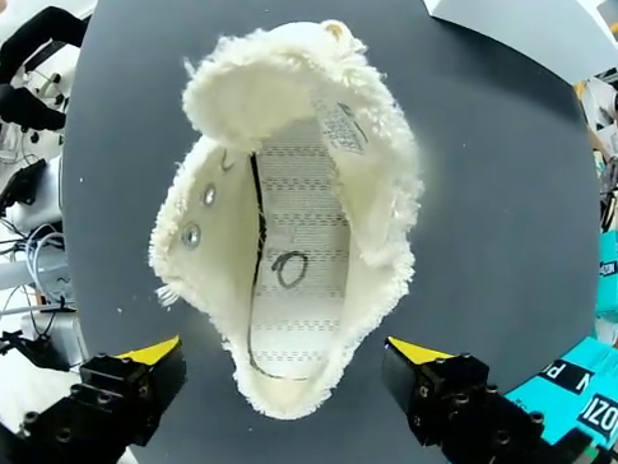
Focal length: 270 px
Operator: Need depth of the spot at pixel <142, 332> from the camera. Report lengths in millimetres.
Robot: 182 millimetres
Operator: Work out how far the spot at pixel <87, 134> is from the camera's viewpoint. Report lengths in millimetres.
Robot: 176 millimetres
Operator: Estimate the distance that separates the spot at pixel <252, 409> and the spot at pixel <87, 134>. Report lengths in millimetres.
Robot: 296 millimetres
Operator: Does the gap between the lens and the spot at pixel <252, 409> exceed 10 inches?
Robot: no
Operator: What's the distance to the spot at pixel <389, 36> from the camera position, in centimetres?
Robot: 19.0 centimetres
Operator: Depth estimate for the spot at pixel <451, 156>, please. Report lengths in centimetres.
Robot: 19.4 centimetres
